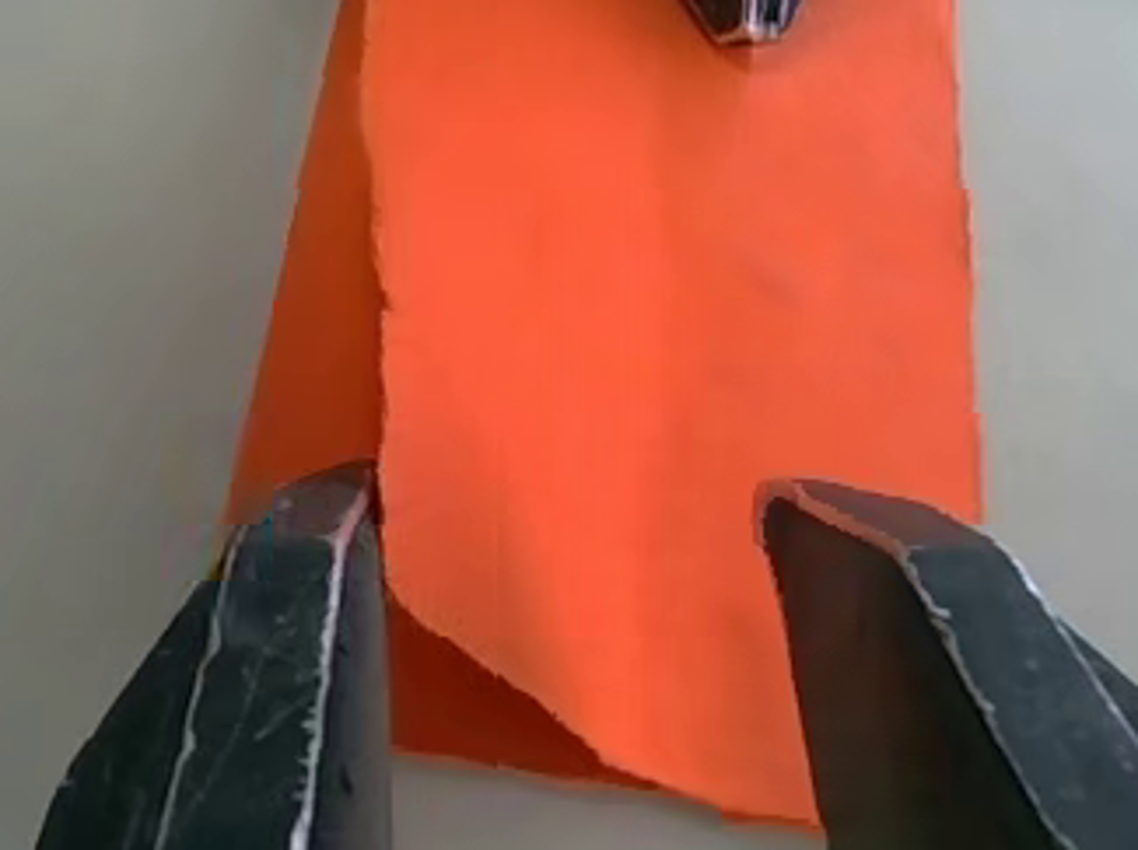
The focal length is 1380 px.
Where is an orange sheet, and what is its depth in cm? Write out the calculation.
Position in the image: (663, 278)
Edge pixels: (274, 324), (966, 294)
Size in the image = √((966 − 274)² + (324 − 294)²) = 693 px
Actual size ≈ 7.3 cm
Depth = focal length × actual size ÷ size in the image = 1380 × 7.3 ÷ 693 = 14.5 cm
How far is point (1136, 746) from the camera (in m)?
0.065
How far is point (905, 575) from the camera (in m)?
0.077
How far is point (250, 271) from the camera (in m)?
0.135
